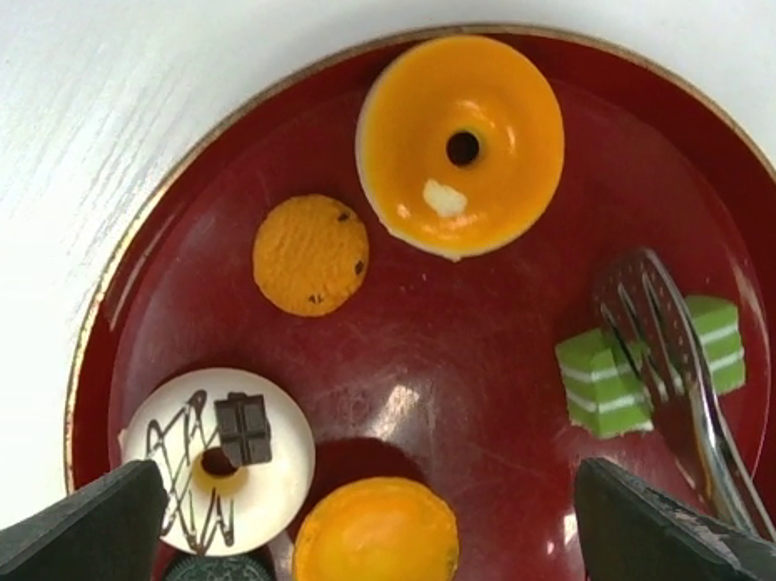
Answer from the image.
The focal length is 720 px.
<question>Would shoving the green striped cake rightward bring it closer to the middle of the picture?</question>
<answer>no</answer>
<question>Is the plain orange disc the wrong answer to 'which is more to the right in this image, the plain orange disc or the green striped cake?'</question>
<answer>yes</answer>
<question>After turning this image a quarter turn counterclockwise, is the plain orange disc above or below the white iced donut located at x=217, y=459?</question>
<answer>above</answer>
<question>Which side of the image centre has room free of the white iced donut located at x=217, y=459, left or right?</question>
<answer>right</answer>
